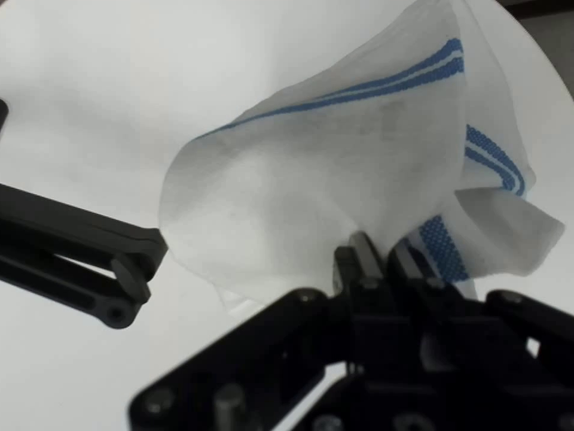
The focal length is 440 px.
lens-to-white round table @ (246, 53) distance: 49cm
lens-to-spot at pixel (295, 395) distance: 12cm
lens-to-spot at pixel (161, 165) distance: 53cm
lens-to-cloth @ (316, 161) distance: 18cm
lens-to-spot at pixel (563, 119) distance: 49cm
